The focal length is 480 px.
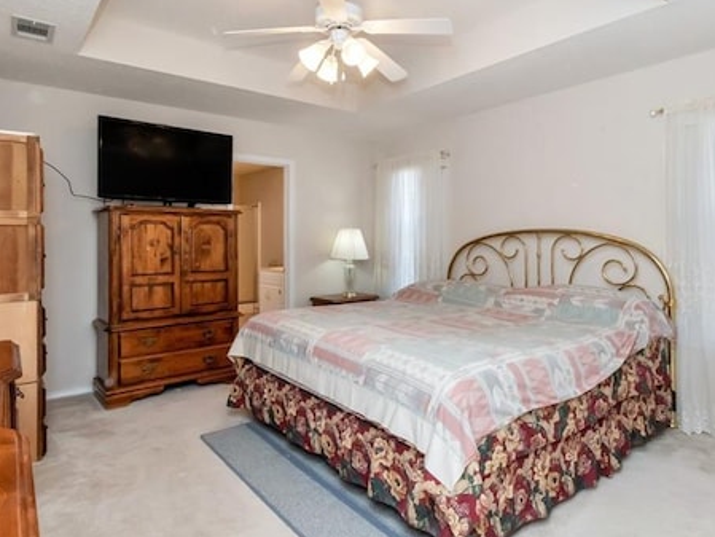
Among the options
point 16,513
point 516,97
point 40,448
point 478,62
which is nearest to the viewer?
point 16,513

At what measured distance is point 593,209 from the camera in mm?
3592

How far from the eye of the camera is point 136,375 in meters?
3.70

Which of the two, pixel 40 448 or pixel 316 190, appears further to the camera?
pixel 316 190

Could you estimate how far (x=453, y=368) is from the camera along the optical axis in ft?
6.42

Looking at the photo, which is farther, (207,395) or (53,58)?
(207,395)

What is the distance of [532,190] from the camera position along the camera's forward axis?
13.1 feet

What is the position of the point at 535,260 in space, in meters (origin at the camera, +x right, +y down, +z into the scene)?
(1.49, -0.07, 3.99)

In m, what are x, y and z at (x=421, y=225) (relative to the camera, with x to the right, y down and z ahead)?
(0.65, -0.44, 4.91)

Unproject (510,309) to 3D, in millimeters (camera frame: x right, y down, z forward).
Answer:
(1105, 297, 3461)

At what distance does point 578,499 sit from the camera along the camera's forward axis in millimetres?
2265

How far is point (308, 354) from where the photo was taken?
2.63m

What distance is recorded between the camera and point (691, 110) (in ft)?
9.87

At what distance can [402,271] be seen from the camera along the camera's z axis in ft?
16.9

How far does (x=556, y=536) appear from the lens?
1.99 m

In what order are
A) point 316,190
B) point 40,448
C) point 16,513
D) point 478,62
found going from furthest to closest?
point 316,190 > point 478,62 > point 40,448 > point 16,513

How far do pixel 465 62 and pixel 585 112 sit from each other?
3.28 ft

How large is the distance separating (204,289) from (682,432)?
11.8ft

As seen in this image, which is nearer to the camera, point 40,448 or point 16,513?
point 16,513

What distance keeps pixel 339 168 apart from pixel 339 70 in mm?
2073

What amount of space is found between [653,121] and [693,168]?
0.44m

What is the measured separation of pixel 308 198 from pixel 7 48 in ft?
8.98

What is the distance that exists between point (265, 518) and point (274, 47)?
3.17m
